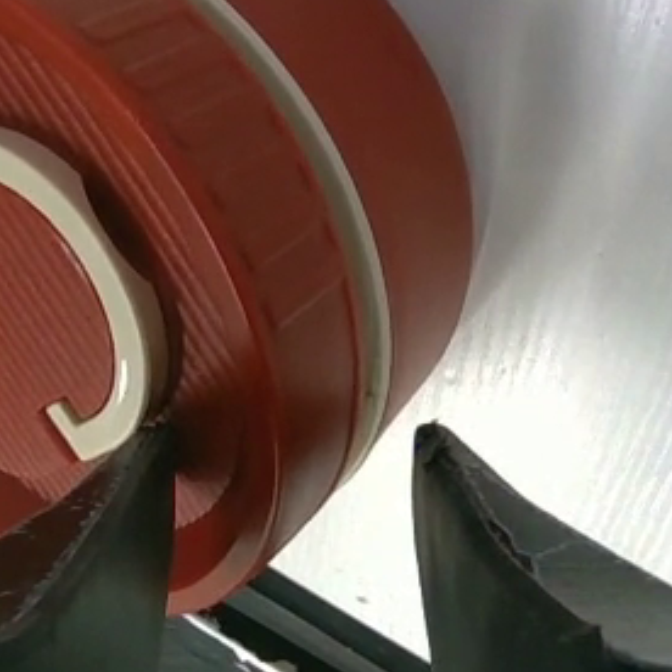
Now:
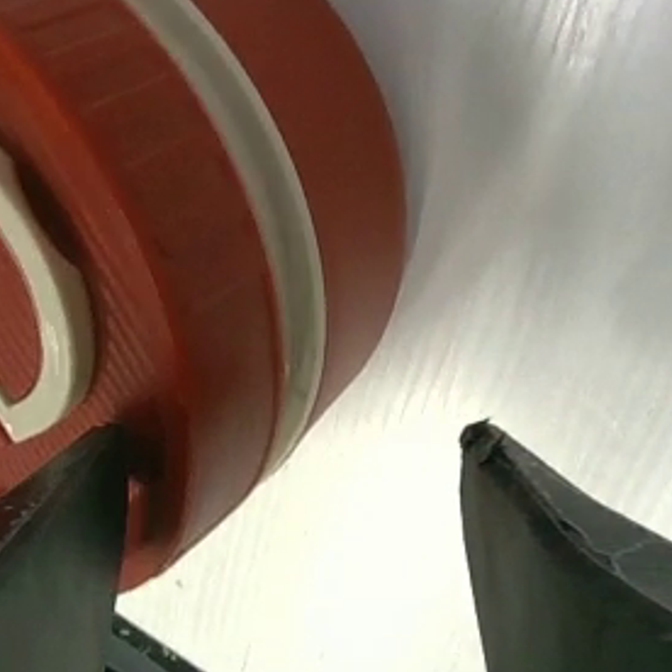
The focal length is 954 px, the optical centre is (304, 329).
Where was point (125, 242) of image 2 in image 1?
moved
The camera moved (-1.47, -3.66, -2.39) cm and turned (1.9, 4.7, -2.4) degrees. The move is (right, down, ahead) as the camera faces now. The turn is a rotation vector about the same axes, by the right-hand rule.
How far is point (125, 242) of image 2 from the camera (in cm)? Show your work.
In image 1: it moved, so can't triangulate
Estimated depth ≈ 12.0 cm
